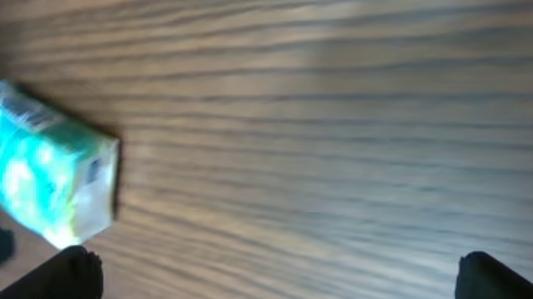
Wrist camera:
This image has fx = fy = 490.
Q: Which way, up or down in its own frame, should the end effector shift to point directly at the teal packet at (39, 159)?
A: down
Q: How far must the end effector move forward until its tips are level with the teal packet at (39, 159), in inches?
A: roughly 4.0in
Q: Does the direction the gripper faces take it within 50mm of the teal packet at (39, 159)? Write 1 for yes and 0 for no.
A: 0
